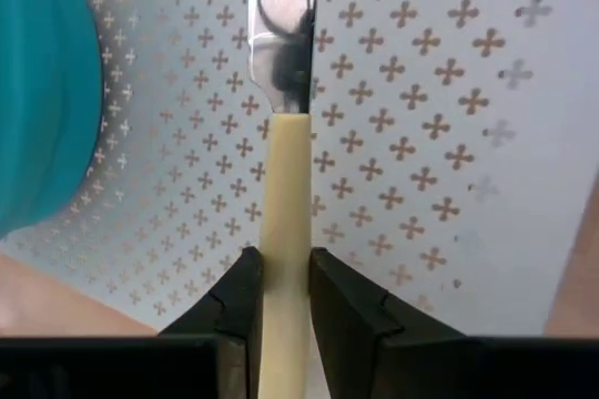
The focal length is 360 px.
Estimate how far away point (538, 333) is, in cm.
10.0
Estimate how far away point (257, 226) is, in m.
0.138
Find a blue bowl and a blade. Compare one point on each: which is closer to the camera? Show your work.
Blue bowl: pixel (13, 79), depth ≈ 10.5 cm
Blade: pixel (282, 18), depth ≈ 8.3 cm
Comparison: 8.3 < 10.5
Closer: blade
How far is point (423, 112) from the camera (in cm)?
10.7
